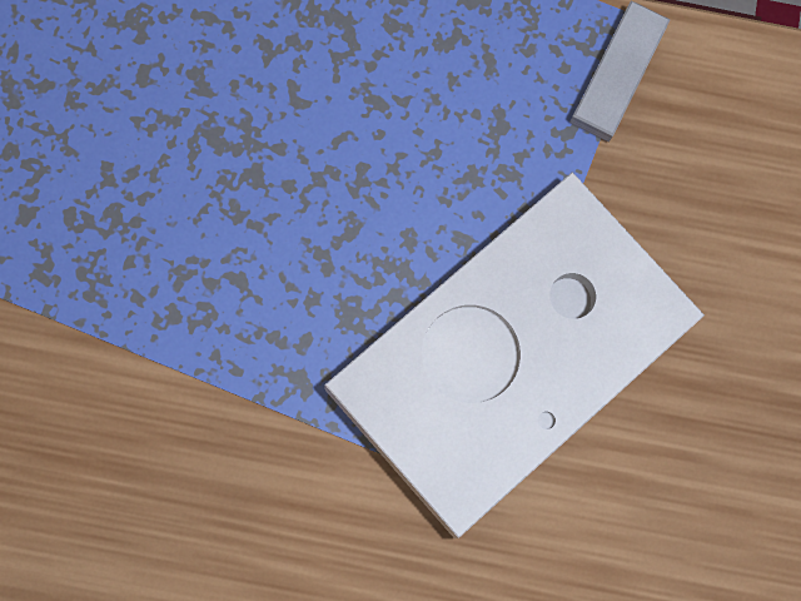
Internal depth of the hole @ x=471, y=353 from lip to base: 0.5 cm
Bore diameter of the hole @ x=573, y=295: 1.7 cm
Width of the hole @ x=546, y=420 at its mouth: 0.7 cm
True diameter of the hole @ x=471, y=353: 3.6 cm
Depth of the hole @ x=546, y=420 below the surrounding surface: 0.3 cm
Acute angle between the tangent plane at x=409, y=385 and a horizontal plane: 0 degrees
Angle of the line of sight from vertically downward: 11 degrees
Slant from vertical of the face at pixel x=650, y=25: 90 degrees
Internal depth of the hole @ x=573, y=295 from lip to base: 1.0 cm
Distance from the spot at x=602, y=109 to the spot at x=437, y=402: 13.2 cm
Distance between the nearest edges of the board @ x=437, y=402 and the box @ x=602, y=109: 2.3 cm
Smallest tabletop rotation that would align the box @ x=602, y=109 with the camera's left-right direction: 63 degrees
